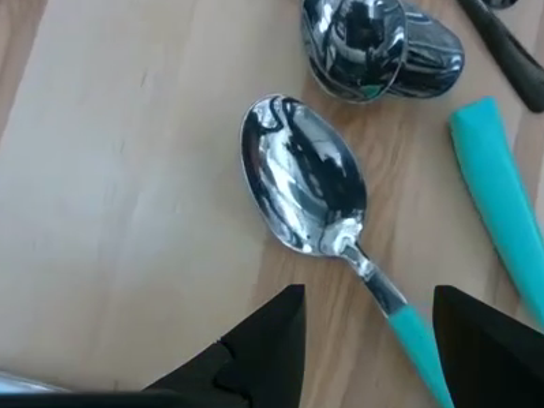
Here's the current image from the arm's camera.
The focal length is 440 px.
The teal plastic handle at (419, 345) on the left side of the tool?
No.
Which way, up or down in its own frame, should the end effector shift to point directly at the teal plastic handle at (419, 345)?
It's down.
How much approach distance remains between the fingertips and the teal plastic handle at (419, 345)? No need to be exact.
Looks like 4 cm.
